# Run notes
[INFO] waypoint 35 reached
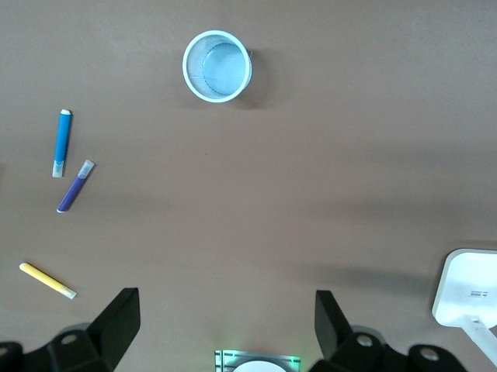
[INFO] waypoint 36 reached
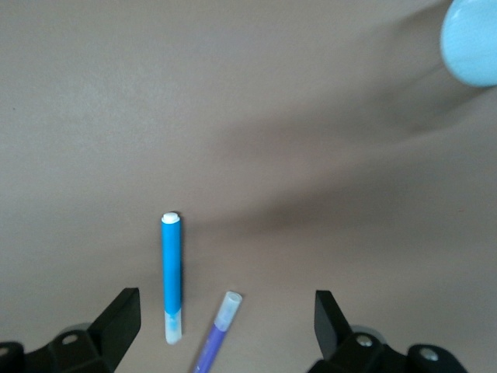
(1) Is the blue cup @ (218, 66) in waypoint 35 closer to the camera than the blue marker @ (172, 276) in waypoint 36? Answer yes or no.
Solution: No
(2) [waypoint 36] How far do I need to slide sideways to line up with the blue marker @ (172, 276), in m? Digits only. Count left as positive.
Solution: 0.060
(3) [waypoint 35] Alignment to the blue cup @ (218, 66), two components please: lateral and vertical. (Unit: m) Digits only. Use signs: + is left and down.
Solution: (0.037, -0.217)
